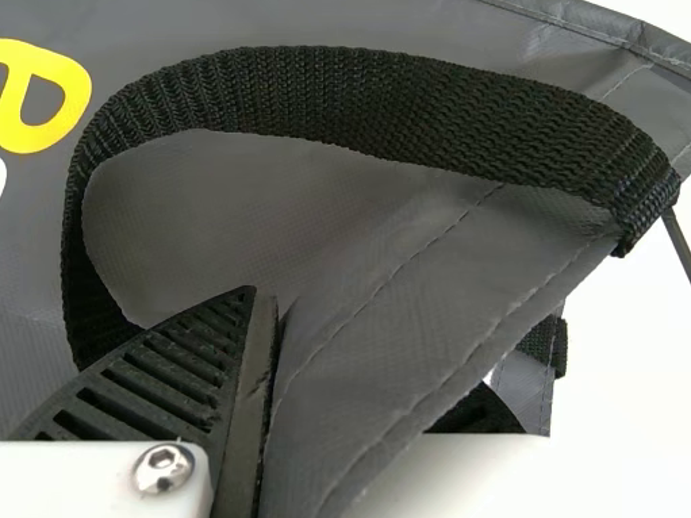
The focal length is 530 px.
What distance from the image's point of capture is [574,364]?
0.41 metres

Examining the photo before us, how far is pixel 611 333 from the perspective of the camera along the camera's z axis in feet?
1.43

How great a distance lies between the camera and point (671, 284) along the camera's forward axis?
467mm

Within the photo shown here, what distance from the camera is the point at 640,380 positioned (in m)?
0.43

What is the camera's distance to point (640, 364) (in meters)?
0.44

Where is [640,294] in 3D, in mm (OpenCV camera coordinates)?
(248, 30, 453)

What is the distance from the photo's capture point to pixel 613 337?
0.43 metres

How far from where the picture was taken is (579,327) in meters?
0.43

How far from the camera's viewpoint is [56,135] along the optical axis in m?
0.25

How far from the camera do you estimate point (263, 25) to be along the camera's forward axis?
11.78 inches
